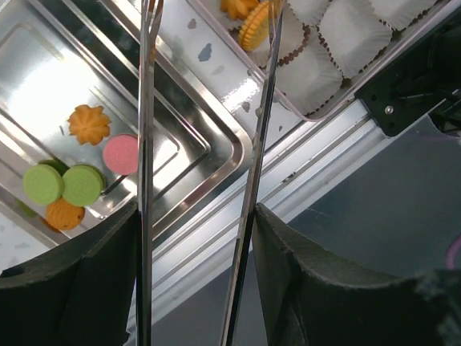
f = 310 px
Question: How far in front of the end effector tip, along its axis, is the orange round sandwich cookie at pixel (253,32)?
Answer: 7.0 in

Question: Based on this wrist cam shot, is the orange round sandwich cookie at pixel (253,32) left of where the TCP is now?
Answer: No

